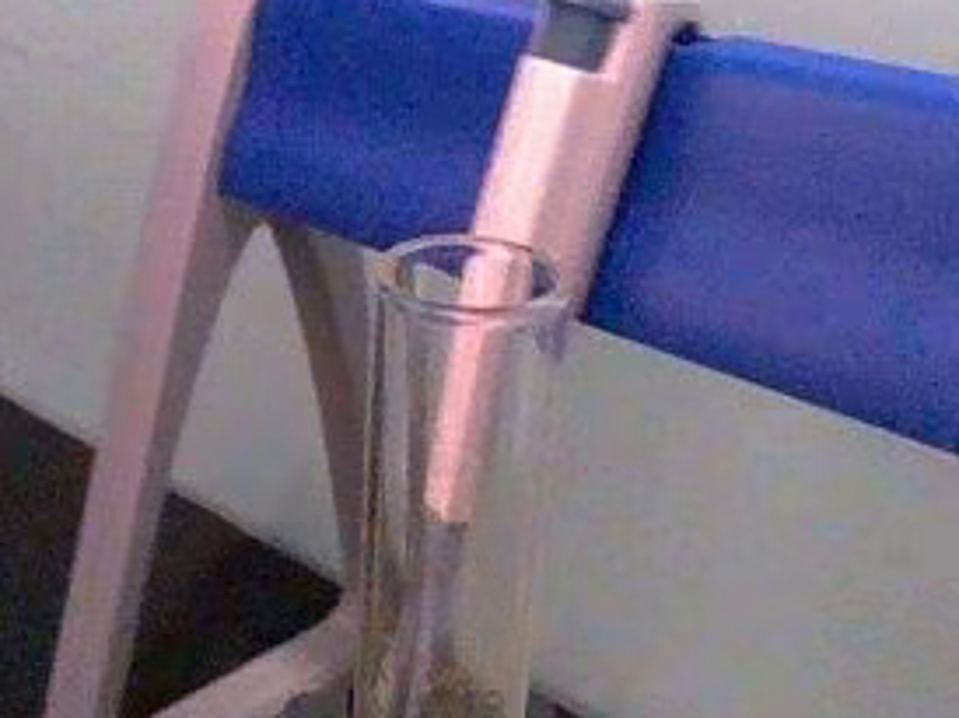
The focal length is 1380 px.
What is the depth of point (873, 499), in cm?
40.7
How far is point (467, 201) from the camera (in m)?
0.327
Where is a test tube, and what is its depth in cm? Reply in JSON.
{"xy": [477, 323], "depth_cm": 10.7}
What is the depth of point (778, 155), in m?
0.277
